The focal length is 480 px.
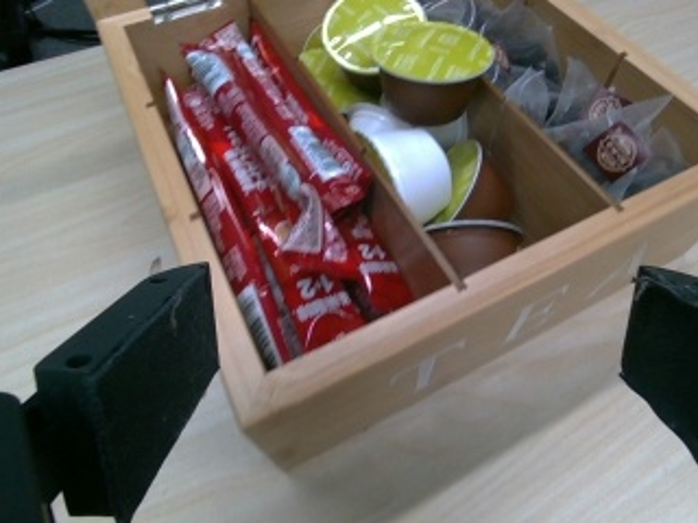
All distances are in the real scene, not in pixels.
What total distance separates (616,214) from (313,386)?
12.4 centimetres

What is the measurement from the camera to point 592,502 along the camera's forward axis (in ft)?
0.598

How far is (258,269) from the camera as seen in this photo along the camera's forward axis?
17.8 centimetres

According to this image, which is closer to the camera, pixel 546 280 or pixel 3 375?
pixel 546 280

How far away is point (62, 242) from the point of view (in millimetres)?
269

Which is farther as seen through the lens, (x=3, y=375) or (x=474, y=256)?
(x=3, y=375)

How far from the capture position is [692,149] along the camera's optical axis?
0.200 meters

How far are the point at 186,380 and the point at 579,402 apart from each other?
0.182 meters

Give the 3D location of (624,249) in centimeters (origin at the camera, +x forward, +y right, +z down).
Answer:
(17.7, 10.7, -0.5)

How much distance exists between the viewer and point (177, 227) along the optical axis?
0.175m

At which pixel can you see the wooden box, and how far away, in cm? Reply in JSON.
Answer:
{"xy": [439, 327], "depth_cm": 14.8}

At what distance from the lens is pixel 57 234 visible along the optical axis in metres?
0.272

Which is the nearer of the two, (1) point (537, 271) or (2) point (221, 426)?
(1) point (537, 271)

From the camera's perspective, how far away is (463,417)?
20.4 centimetres

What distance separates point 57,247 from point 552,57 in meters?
0.287

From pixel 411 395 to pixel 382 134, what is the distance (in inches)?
4.32

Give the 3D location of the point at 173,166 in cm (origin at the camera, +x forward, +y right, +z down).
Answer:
(19.2, -6.9, -3.8)

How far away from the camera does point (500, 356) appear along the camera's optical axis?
0.217 m
